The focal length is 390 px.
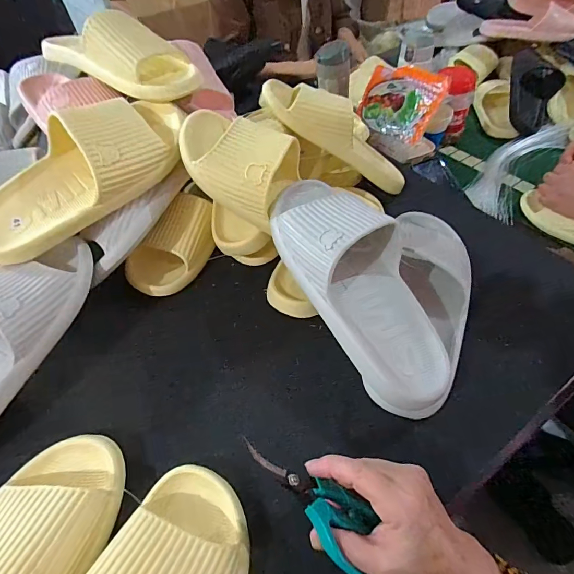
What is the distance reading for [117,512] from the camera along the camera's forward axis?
1.089 ft

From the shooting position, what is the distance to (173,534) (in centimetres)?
29.2

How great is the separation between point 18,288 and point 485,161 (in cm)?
90.8

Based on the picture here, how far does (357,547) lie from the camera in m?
0.277

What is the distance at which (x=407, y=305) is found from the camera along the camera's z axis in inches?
15.57

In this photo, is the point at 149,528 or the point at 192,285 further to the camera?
the point at 192,285

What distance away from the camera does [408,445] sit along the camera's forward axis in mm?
1006

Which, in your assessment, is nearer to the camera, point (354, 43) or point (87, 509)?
point (87, 509)

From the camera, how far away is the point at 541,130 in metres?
0.908

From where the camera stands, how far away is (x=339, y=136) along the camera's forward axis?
20.78 inches

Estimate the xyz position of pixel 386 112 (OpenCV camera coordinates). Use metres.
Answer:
(0.198, -0.346, 0.772)

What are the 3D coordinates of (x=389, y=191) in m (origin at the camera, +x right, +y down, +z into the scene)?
(0.157, -0.146, 0.599)

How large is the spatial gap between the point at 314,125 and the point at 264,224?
0.561 feet

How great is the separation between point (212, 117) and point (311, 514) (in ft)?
1.402

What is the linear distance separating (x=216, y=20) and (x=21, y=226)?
0.972 m

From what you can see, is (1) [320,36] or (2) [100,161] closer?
(2) [100,161]

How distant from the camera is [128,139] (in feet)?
1.390

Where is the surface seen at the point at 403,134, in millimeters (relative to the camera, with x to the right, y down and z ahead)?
(224, -294, 753)

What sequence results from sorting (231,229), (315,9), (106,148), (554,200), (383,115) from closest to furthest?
(106,148)
(231,229)
(554,200)
(383,115)
(315,9)

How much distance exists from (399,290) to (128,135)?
1.097 feet

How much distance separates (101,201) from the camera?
1.360ft

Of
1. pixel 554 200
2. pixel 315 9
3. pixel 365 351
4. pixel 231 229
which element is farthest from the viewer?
pixel 315 9

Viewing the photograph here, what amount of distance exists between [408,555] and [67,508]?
255mm
